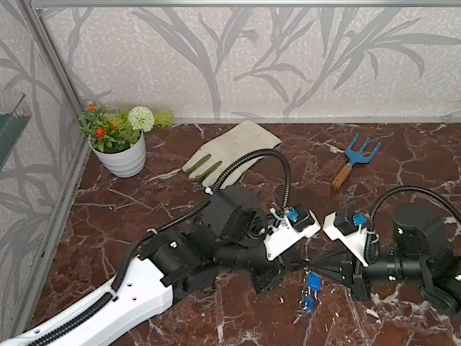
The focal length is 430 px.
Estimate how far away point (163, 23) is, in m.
1.042
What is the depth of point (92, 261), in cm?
96.2
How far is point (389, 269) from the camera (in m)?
0.653
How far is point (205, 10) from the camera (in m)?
1.023
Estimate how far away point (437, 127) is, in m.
1.237
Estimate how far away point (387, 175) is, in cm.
112.3
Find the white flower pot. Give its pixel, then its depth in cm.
(128, 162), 105.9 cm
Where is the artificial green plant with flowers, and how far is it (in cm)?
(115, 129), 99.7 cm
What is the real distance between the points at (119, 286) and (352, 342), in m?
0.537
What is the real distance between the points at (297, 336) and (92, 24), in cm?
86.3
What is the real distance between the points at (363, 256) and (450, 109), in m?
0.796
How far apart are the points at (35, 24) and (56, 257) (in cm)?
54.3
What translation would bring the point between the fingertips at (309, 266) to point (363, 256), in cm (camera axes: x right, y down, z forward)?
7.4, -3.5, -8.2
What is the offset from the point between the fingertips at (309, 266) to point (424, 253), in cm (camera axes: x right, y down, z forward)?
15.2, -4.9, -12.3
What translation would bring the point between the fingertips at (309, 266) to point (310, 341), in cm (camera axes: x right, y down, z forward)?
1.3, 18.0, 12.0
